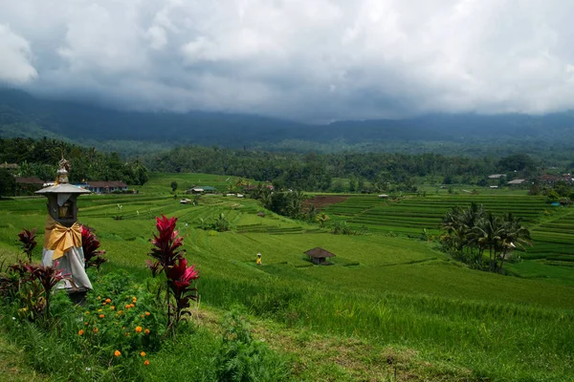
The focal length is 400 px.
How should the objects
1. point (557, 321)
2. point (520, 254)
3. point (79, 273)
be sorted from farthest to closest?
point (520, 254)
point (557, 321)
point (79, 273)

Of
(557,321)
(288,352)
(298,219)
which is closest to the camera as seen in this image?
(288,352)

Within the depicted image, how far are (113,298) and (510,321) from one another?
326 inches

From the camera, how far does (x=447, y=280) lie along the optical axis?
26.5 m

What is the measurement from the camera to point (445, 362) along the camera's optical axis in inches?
196

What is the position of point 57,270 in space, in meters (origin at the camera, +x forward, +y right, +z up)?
(6.24, -3.57, -1.25)

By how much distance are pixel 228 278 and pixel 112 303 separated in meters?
6.16

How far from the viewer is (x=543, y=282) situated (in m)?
29.2

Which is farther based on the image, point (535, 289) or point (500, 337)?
point (535, 289)

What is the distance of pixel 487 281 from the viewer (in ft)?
87.0

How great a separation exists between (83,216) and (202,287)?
35.7m

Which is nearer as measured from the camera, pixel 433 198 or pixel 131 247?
pixel 131 247

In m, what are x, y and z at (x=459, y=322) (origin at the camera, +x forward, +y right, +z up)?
(7.68, 3.32, -2.53)

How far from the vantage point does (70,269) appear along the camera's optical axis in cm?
656

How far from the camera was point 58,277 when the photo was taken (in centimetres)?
588

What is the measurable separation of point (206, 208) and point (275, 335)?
51.6m

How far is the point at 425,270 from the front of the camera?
3009 centimetres

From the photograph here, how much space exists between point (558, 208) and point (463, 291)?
4822 centimetres

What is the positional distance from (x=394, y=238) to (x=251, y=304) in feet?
142

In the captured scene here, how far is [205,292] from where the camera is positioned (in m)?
9.27

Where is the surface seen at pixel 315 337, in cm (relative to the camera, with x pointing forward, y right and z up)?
(593, 42, -218)

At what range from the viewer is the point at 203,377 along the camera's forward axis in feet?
13.9

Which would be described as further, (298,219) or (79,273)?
(298,219)
